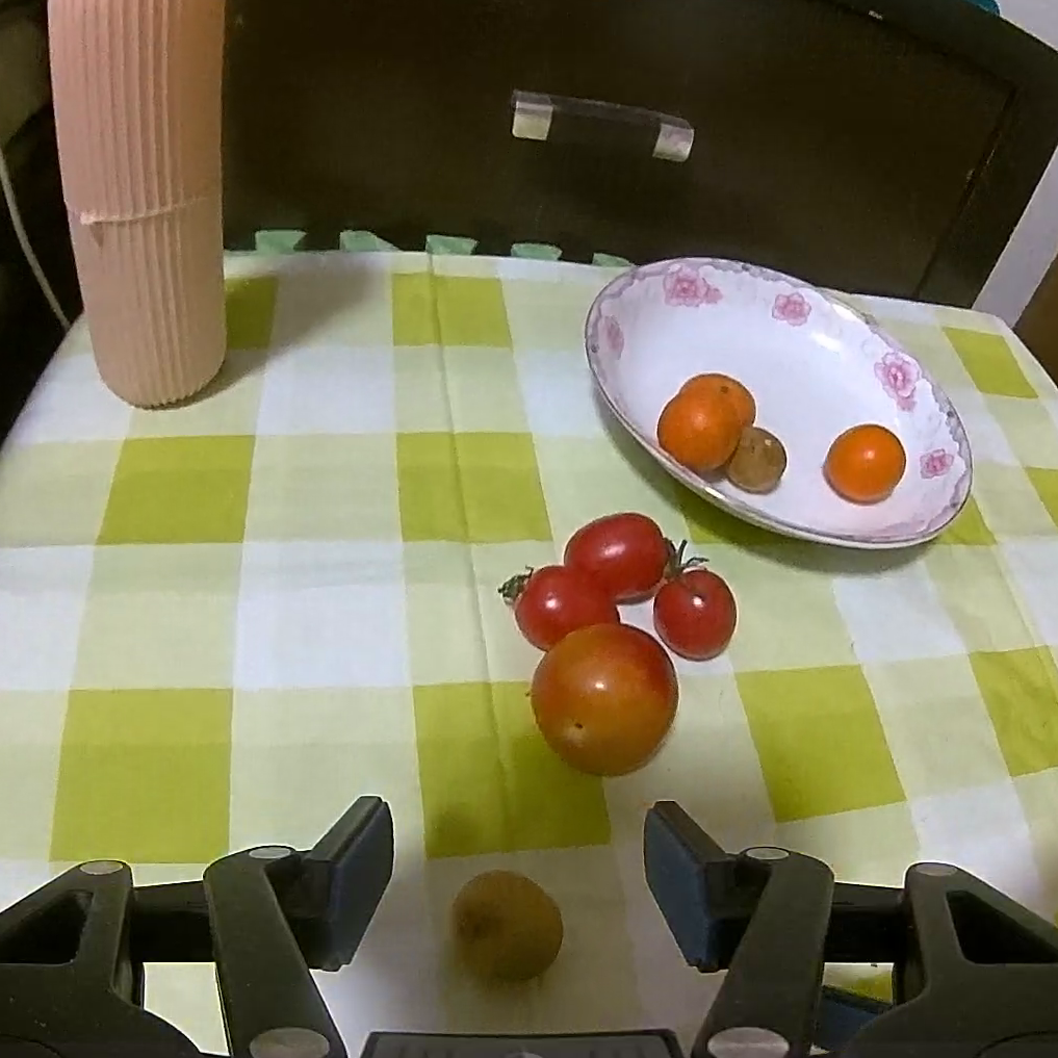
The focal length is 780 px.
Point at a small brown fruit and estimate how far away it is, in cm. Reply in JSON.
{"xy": [507, 922], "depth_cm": 17.9}
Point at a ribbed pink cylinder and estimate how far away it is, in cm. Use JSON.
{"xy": [138, 164], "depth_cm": 18.5}
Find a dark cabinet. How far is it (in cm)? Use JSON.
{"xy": [630, 59], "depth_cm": 28.9}
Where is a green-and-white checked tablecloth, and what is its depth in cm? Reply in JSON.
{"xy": [317, 496], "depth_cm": 26.6}
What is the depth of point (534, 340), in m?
0.332
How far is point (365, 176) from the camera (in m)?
0.334
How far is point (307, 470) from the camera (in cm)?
27.2
